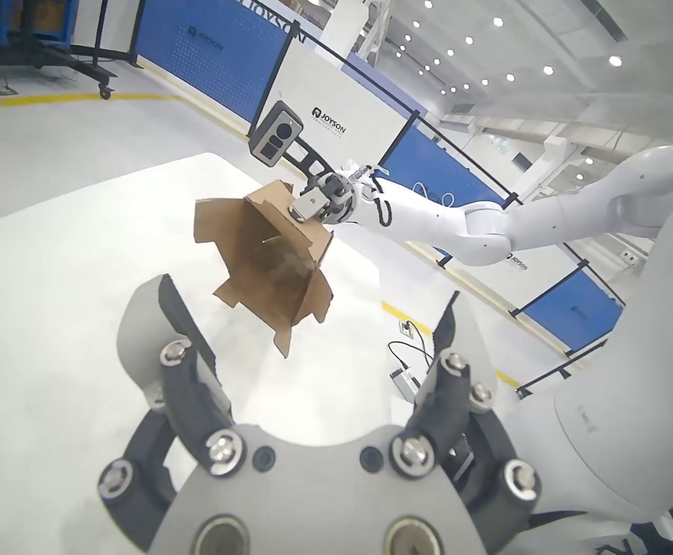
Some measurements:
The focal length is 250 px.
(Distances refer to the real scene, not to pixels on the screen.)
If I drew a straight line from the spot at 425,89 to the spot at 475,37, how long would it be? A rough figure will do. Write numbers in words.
One hundred thirty-one centimetres.
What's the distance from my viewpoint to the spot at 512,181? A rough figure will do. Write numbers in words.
Four hundred fifty-nine centimetres.
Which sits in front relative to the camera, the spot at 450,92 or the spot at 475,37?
The spot at 475,37.
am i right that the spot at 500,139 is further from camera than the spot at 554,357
Yes.
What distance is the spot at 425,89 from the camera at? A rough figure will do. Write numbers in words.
Five hundred forty-four centimetres.
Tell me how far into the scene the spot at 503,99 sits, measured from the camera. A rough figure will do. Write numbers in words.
Four hundred ninety-eight centimetres.
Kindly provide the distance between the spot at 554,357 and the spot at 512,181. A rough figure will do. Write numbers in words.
Three hundred twenty-nine centimetres.
